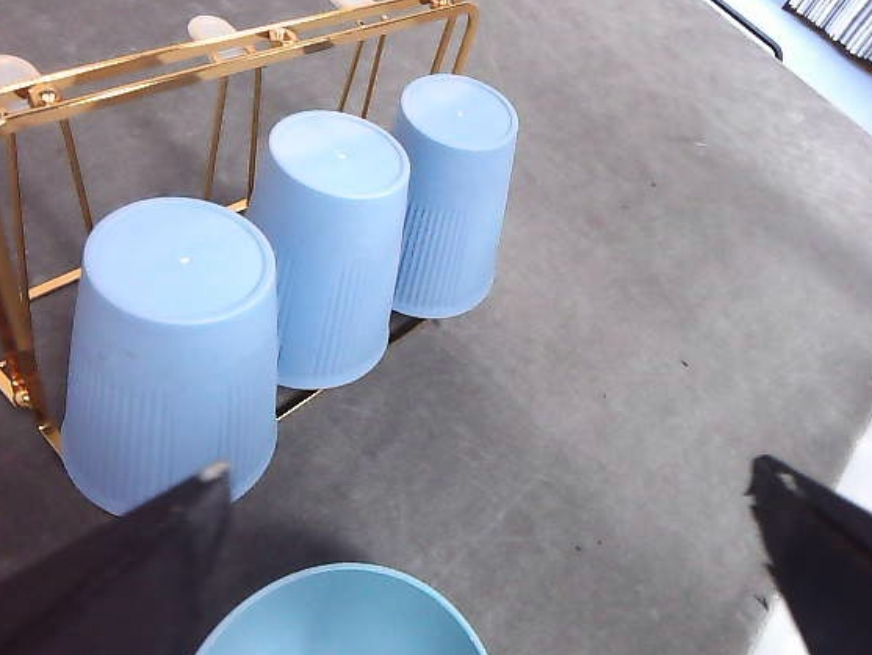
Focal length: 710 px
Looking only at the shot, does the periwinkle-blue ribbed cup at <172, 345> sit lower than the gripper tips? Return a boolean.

False.

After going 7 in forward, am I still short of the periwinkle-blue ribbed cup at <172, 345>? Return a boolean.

False

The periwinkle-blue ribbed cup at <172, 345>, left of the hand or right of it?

Left.

